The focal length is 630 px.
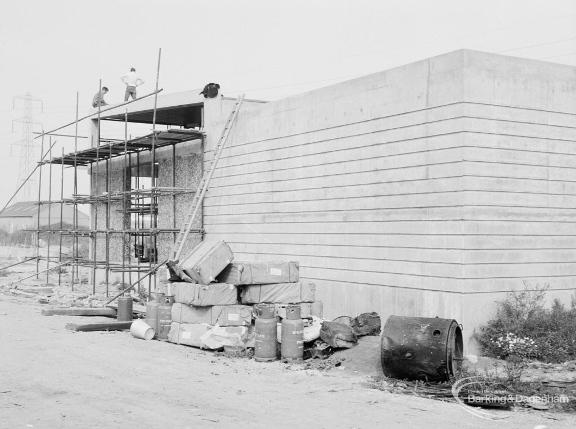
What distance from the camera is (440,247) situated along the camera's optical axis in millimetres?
11078

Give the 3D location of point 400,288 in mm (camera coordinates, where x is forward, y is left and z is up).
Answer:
(11820, -2115, -1382)

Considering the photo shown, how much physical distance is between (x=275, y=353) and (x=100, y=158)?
15.2 metres

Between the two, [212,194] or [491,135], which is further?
[212,194]

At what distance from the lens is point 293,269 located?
41.4ft

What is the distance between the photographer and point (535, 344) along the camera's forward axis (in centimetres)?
1054

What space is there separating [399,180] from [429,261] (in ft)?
5.70

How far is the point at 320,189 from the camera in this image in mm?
14117

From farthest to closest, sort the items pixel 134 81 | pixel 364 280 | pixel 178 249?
pixel 134 81 > pixel 178 249 > pixel 364 280

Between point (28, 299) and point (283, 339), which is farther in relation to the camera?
point (28, 299)

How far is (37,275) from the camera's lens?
2511 cm

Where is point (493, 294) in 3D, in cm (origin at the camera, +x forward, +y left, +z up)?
(1091, -355, -139)

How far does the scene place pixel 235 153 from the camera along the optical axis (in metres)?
17.2

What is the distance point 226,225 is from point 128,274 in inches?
252

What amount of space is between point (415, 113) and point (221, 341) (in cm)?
553

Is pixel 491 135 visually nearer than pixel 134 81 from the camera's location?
Yes

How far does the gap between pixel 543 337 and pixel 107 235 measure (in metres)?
13.8

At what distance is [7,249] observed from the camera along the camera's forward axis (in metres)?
48.7

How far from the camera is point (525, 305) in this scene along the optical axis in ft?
35.9

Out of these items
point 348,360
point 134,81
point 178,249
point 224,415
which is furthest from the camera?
point 134,81

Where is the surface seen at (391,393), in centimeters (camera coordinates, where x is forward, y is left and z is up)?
(838, -137, -238)

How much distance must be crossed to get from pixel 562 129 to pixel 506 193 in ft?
6.50

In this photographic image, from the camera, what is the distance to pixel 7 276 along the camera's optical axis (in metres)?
29.0
